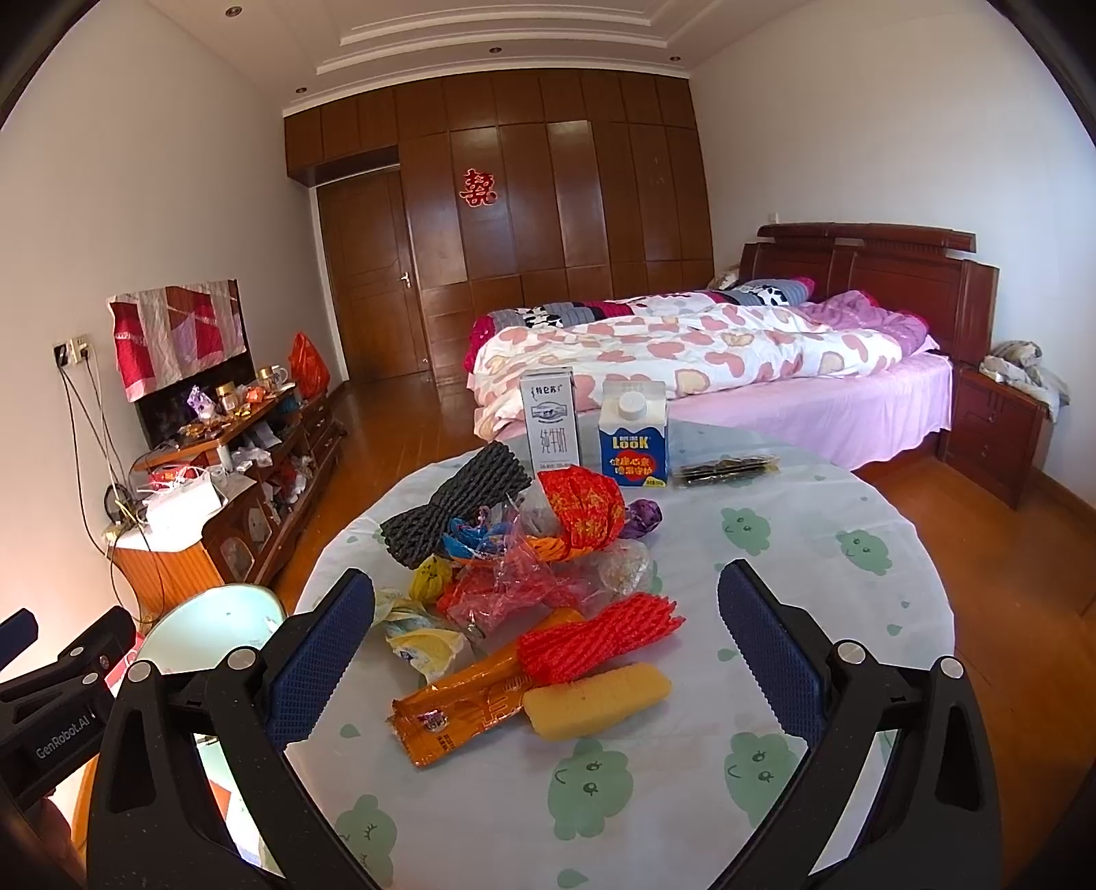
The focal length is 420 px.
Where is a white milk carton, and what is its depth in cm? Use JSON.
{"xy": [549, 418], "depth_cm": 45.4}
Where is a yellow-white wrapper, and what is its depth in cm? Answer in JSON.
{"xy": [422, 641], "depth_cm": 24.0}
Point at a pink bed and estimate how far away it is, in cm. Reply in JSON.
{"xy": [686, 357], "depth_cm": 112.5}
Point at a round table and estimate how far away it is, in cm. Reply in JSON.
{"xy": [788, 548], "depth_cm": 31.7}
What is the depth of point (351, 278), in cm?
353.9
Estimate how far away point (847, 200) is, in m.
1.757
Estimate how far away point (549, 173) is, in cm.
297.1
